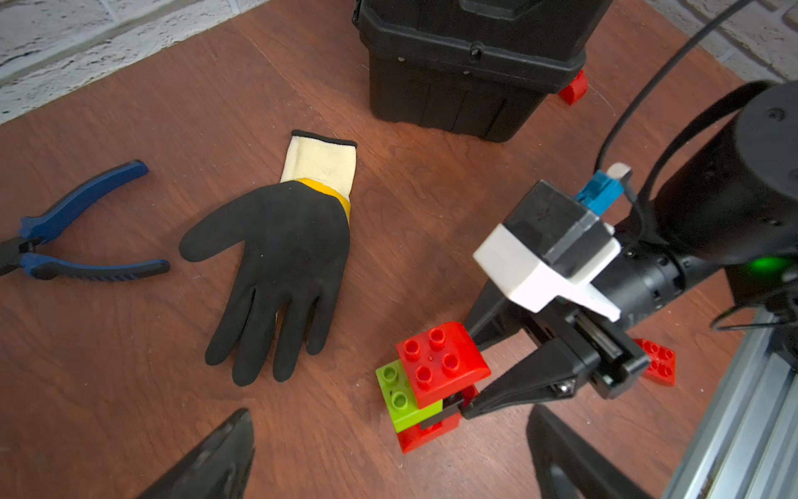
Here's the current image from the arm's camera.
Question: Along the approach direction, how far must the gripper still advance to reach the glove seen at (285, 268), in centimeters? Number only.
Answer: 17.3

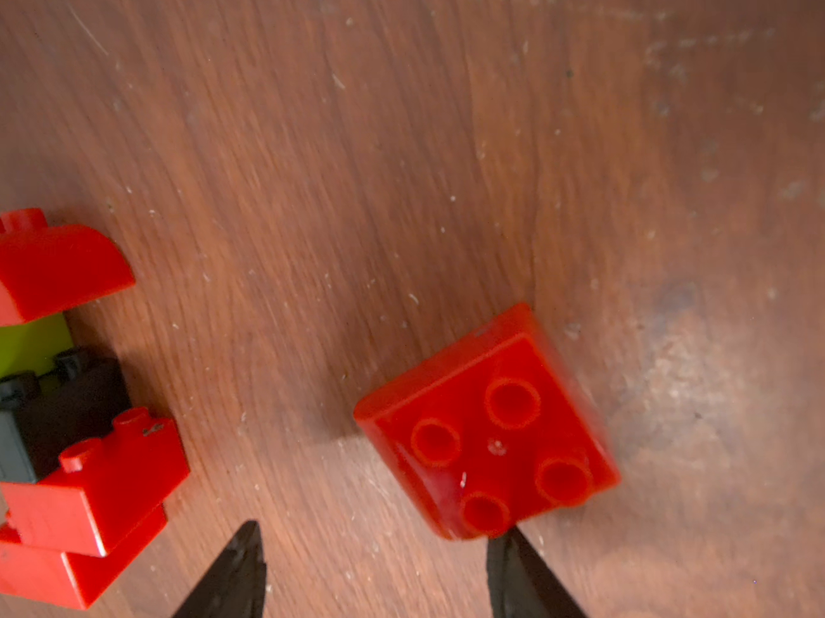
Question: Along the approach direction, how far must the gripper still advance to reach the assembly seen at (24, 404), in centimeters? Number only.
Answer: 2.2

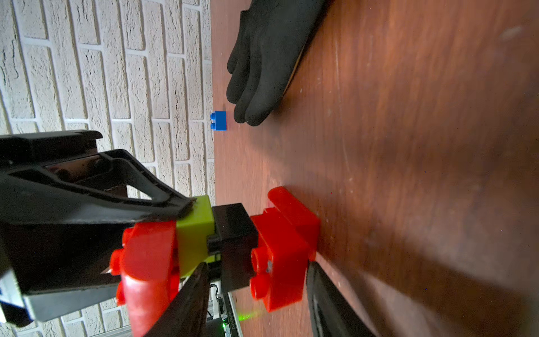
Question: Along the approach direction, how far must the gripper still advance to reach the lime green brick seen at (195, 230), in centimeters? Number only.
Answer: 1.9

